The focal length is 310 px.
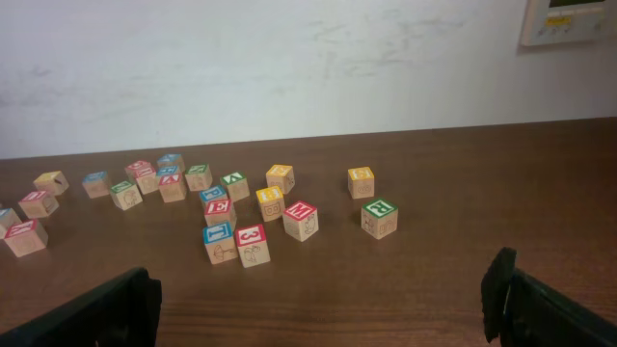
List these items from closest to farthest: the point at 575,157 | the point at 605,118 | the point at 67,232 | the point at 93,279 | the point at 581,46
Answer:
the point at 93,279 < the point at 67,232 < the point at 575,157 < the point at 581,46 < the point at 605,118

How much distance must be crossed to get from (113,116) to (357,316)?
610 mm

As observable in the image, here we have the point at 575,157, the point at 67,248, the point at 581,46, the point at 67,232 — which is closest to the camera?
the point at 67,248

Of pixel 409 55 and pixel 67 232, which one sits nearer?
pixel 67 232

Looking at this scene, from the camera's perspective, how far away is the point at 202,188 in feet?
1.595

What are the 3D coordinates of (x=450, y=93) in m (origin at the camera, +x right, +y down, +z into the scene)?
(0.266, -0.145, 0.571)

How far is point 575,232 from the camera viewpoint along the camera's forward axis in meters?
0.335

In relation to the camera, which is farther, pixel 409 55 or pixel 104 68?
pixel 104 68

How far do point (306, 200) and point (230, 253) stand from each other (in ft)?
0.442

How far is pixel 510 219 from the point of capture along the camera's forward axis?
364 millimetres

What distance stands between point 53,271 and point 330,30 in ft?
1.696

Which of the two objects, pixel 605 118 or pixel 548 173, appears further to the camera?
pixel 605 118

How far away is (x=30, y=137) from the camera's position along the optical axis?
0.660 m

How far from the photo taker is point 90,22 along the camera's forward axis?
544 millimetres

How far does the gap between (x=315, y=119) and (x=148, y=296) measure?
54.5cm

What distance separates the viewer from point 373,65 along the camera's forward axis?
1.814 feet

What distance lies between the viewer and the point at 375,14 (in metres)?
0.513

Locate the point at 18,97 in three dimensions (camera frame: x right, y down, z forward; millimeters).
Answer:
(-572, -150, 618)

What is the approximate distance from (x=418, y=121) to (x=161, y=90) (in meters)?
0.498

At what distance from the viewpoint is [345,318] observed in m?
0.273

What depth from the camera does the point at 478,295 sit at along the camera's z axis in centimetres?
28.0

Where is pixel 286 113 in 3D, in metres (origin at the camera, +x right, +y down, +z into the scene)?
(-0.037, -0.115, 0.607)

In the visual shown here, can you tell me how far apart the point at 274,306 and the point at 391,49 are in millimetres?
454
